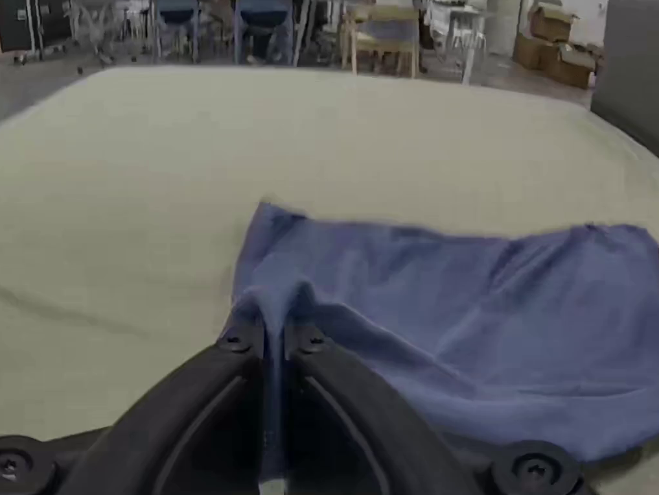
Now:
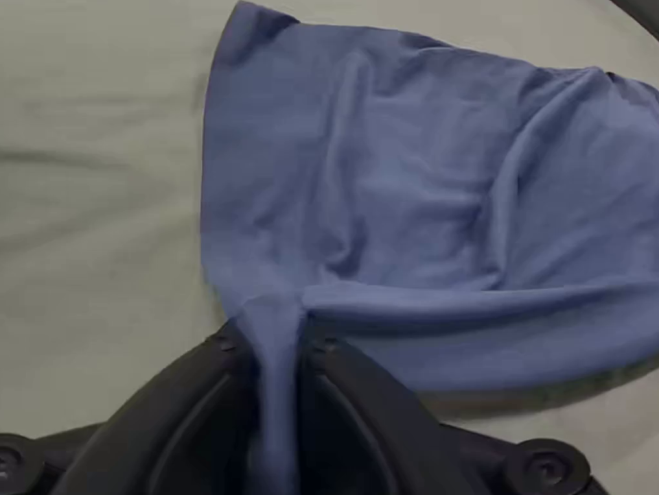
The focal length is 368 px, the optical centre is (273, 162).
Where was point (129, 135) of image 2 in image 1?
[175, 315]
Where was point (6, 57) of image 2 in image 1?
[65, 220]
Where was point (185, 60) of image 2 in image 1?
[217, 249]
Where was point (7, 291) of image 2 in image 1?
[81, 424]
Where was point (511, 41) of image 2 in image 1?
[498, 209]
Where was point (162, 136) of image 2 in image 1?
[200, 319]
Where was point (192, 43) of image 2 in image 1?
[223, 232]
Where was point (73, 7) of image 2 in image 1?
[121, 178]
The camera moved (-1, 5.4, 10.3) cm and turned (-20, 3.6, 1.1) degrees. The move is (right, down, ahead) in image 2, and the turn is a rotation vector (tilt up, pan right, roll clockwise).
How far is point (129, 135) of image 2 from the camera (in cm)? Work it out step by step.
In image 1: (175, 315)
Lens distortion: too large to triangulate
Estimated depth ≈ 27.9 cm
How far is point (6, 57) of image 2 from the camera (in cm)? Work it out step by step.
In image 1: (65, 220)
Lens distortion: too large to triangulate
Estimated depth ≈ 36.8 cm
